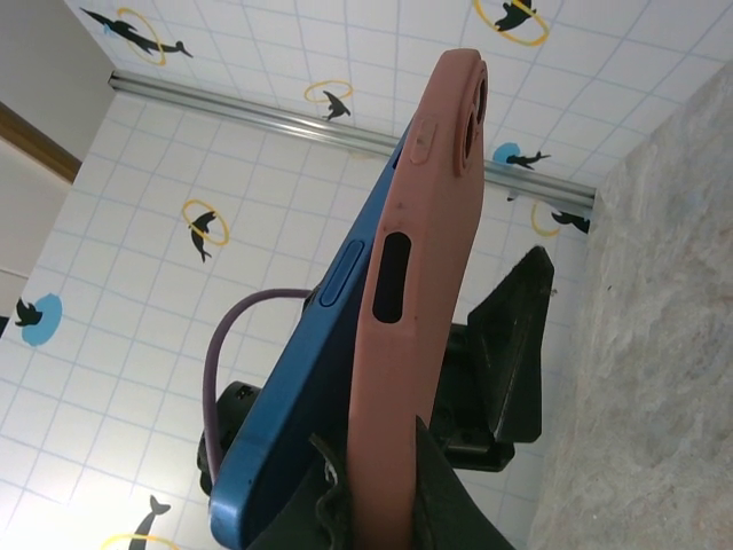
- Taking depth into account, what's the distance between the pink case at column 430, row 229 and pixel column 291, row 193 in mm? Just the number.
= 777
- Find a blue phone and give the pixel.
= column 304, row 379
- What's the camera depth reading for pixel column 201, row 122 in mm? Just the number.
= 878
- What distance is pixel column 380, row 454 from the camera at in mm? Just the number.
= 72
